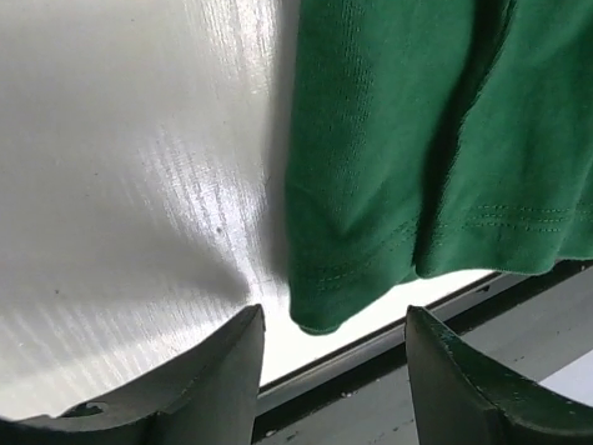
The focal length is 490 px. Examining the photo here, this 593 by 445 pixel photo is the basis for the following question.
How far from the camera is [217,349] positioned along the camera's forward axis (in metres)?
0.105

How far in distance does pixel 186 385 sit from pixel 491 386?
5.3 centimetres

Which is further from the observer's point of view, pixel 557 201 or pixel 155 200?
pixel 557 201

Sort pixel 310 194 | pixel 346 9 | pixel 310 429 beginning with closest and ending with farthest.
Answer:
pixel 346 9 < pixel 310 194 < pixel 310 429

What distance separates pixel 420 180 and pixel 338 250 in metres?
0.032

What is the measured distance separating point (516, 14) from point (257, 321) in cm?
10.0

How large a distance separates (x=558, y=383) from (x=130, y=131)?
1.304 feet

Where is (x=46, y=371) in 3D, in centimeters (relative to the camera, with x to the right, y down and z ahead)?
(-6.7, 4.0, 13.3)

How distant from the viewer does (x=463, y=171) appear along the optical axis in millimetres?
140

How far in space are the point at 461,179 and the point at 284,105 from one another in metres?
0.059

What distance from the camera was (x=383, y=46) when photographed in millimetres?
105

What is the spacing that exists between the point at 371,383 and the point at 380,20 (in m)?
0.169

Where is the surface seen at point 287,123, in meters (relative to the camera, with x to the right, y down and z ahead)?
(-0.002, -0.023, 0.119)

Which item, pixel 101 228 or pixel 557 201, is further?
pixel 557 201

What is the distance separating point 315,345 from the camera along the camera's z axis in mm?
185

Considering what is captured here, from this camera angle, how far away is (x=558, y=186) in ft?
0.481

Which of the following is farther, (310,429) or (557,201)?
(310,429)

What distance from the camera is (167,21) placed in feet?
0.308

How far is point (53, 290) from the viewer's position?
0.389ft

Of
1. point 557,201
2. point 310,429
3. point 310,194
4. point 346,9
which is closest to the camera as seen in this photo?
point 346,9

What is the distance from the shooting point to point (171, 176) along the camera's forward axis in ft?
0.373

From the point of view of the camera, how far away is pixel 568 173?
0.145 m

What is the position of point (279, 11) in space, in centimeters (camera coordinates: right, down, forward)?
(-0.3, -4.2, 10.2)
